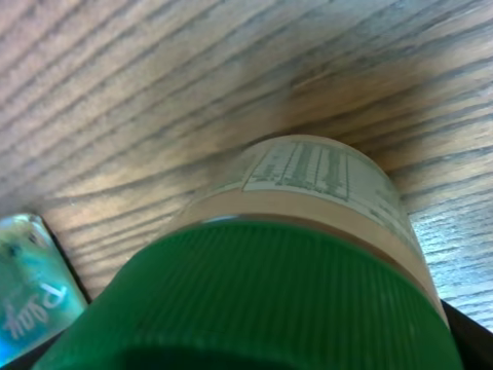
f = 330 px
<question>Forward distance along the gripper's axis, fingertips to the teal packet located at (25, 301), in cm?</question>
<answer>2 cm.</answer>
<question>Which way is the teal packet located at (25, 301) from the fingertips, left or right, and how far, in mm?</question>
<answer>Left 98 mm.</answer>
